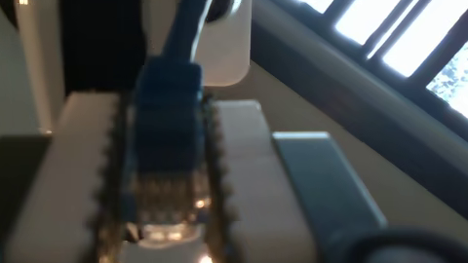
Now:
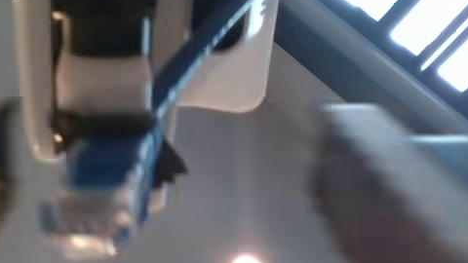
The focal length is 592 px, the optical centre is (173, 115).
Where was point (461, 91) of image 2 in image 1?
[407, 76]
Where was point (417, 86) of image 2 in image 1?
[366, 75]
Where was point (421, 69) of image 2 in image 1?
[367, 58]
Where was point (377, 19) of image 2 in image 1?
[322, 12]
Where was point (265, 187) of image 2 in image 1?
hidden
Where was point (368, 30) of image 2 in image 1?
[314, 24]
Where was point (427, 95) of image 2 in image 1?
[375, 83]
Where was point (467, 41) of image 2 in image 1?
[409, 28]
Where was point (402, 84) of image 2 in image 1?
[350, 73]
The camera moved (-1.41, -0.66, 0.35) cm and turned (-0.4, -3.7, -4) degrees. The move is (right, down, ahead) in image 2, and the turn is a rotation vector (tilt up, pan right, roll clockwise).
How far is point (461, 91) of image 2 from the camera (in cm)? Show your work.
In image 1: (407, 76)
Lens distortion: small
With the camera's turn undone = (407, 76) rotated by (0.4, 3.7, 4) degrees = (455, 89)
Parallax in x = 455 - 461 = -6 px, too small to triangulate
Depth by eye ≈ 192.3 cm
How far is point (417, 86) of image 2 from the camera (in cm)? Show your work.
In image 1: (366, 75)
Lens distortion: small
With the camera's turn undone = (366, 75) rotated by (0.4, 3.7, 4) degrees = (412, 85)
Parallax in x = 412 - 417 = -5 px, too small to triangulate
Depth by eye ≈ 189.6 cm
